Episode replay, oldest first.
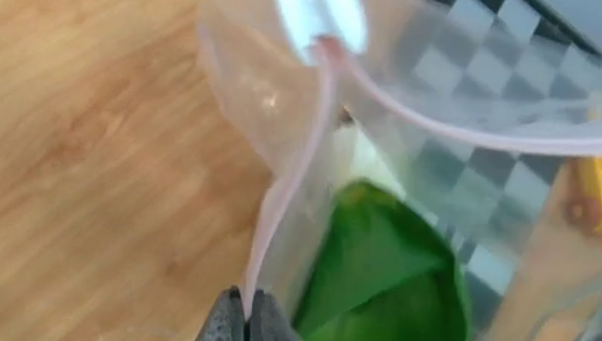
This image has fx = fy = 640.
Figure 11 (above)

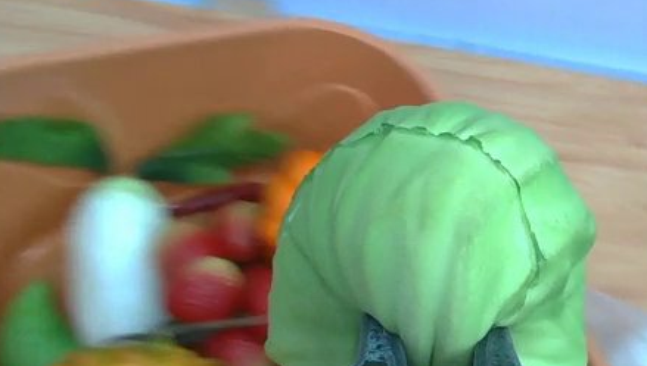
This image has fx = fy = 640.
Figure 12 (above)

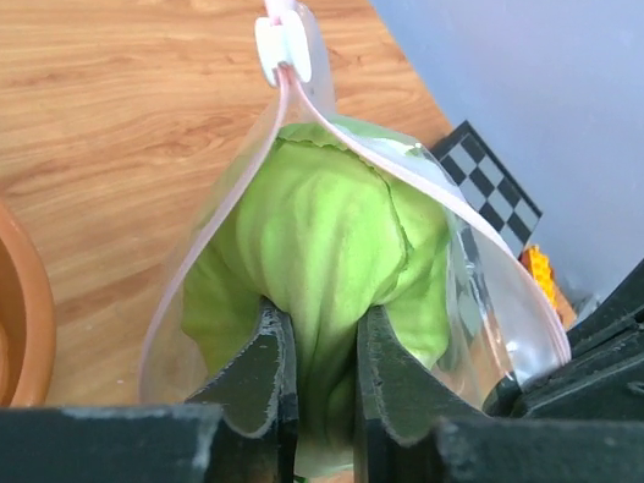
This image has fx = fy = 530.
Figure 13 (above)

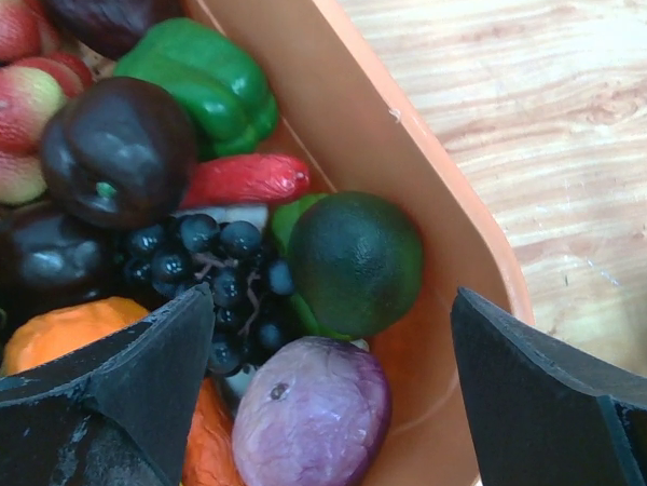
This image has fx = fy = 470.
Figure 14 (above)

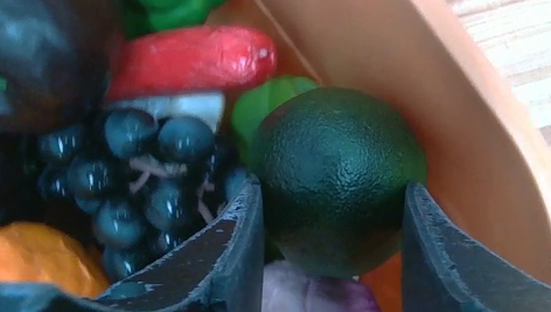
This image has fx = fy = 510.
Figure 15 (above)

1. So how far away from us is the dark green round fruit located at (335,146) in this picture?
About 136 mm
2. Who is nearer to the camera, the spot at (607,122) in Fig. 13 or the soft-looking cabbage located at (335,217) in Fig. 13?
The soft-looking cabbage located at (335,217) in Fig. 13
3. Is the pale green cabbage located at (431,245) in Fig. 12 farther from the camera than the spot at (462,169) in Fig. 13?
No
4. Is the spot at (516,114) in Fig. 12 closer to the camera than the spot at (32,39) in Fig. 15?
No
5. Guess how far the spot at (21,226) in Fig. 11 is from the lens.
About 379 mm
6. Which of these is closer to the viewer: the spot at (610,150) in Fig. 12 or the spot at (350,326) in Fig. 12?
The spot at (350,326) in Fig. 12
